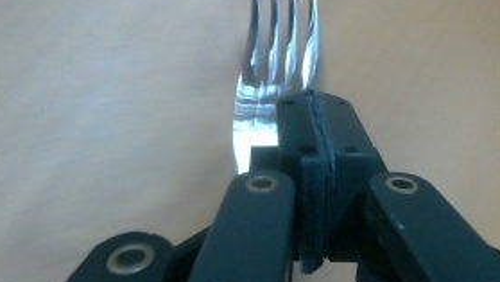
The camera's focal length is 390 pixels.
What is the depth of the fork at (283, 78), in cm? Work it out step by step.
Physical size ≈ 2.3 cm
Endpoints: (240, 72), (311, 82)
Apparent size = √((311 - 240)² + (82 - 72)²) = 72 px
Depth = focal length · physical size / apparent size = 390 · 2.3 / 72 = 12.5 cm
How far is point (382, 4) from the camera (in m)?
0.146
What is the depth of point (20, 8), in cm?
10.7
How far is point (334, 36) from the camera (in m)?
0.138
